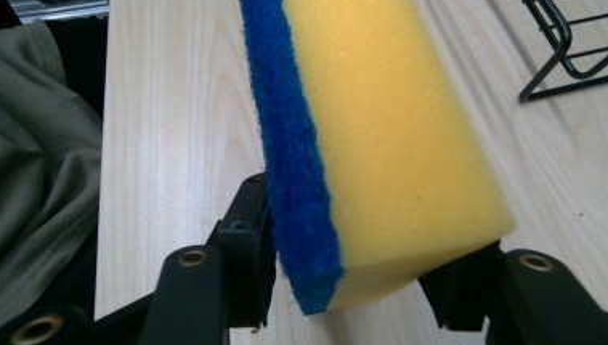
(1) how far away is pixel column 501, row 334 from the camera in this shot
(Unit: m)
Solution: 0.069
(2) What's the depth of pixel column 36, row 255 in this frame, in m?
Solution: 0.251
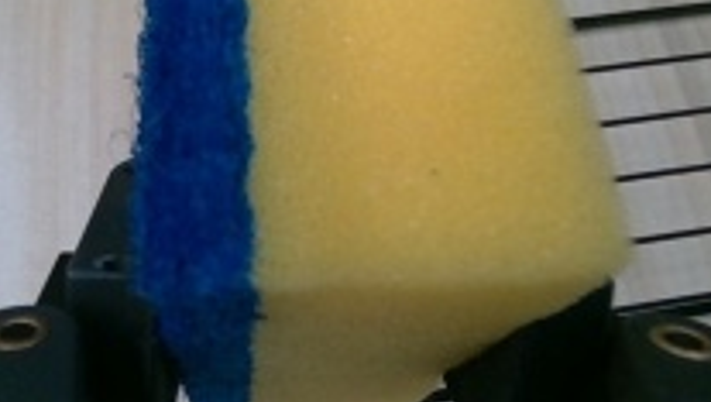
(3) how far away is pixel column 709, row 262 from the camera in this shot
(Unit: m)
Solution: 0.261
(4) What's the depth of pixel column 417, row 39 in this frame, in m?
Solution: 0.062
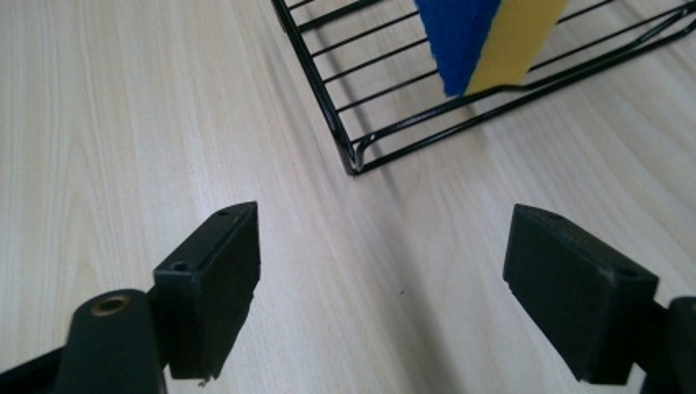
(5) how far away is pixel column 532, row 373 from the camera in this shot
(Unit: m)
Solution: 0.147
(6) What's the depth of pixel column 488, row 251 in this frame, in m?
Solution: 0.167
